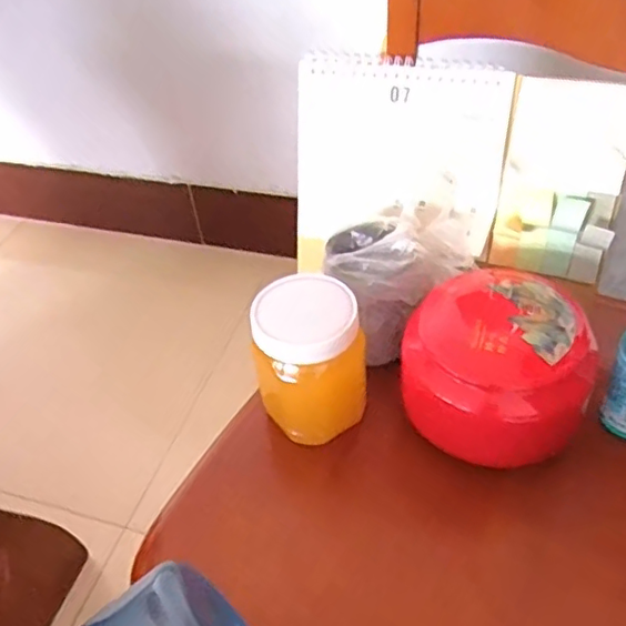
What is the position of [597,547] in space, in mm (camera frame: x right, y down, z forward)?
(181, 149, 415)

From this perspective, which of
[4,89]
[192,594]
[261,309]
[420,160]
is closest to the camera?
[192,594]

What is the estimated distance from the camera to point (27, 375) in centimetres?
112.0

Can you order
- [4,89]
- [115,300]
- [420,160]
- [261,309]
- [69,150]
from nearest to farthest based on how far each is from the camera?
[261,309], [420,160], [115,300], [4,89], [69,150]

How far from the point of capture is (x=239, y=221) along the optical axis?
1.292m

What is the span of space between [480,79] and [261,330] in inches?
9.65

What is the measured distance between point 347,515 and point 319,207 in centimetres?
25.7

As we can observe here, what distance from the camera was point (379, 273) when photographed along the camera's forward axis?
459 millimetres

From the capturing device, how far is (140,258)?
1326mm

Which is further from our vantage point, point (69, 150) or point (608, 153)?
point (69, 150)

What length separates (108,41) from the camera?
1.417 meters

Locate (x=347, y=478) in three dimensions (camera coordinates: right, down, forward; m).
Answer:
(0.025, 0.118, 0.463)

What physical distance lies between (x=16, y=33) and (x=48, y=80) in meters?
0.132

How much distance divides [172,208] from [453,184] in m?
0.919

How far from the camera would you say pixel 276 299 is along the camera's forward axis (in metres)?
0.441

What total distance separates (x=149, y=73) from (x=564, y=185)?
4.179ft

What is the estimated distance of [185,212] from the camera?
4.318 ft

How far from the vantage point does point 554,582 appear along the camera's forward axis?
1.328ft

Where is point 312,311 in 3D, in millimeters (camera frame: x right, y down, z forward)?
(0, -1, 433)

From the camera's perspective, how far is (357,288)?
1.504 feet

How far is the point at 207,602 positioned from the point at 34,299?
1091 mm

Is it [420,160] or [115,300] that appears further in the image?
[115,300]

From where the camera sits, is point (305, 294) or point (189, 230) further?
point (189, 230)
